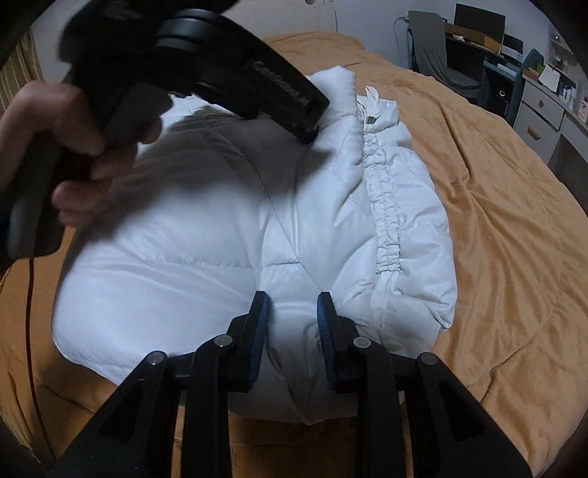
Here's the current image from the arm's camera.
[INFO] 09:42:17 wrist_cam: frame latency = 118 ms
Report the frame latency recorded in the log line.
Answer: The frame latency is 118 ms.
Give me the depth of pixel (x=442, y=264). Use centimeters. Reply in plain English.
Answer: Looks like 10.6 cm.
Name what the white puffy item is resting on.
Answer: A tan fabric cover
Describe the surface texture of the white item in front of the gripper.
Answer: Puffy and wrinkled, with stitched seams
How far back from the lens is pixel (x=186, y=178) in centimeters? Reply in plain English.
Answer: 14.5 cm.
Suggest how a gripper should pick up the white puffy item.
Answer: Pinch a fold of fabric gently
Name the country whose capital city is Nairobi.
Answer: Nairobi is the capital of Kenya.
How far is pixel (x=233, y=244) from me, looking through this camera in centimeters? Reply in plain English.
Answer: About 13.1 cm from the camera.
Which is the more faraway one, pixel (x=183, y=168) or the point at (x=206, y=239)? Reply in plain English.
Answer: It would be pixel (x=183, y=168).
